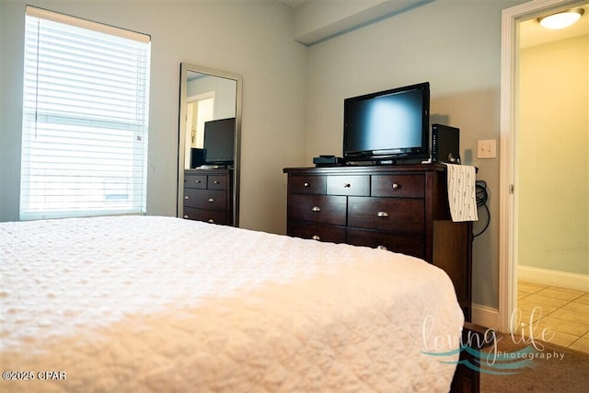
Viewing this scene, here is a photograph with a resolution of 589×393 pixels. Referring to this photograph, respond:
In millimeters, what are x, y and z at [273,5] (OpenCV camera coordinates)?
(-190, -1750, 3535)

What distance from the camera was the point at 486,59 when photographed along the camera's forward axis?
2547 mm

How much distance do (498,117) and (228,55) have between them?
84.2 inches

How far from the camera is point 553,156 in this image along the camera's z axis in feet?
12.2

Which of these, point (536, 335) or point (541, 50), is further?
point (541, 50)

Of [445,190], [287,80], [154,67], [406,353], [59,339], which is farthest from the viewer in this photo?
[287,80]

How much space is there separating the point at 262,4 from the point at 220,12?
18.6 inches

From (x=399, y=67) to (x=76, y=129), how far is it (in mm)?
2414

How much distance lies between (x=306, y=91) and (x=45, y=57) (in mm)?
2224

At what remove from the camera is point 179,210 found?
2965 millimetres

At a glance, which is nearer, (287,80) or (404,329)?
(404,329)

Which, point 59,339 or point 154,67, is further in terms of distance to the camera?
point 154,67

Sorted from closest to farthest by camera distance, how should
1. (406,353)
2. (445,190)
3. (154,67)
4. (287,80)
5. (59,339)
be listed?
(59,339) < (406,353) < (445,190) < (154,67) < (287,80)

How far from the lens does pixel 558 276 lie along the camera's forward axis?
371 cm

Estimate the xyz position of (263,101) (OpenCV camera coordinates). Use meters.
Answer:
(-0.28, -0.87, 3.53)

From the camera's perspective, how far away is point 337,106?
3564mm

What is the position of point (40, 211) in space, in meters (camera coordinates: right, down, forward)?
(-1.61, 0.09, 2.43)

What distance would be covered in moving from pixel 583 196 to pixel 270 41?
3.20m

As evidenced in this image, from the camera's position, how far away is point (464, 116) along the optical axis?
267 centimetres

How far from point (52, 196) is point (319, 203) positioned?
69.8 inches

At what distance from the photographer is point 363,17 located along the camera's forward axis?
10.5ft

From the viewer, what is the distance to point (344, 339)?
707 mm

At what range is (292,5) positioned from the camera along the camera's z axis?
3.65 m
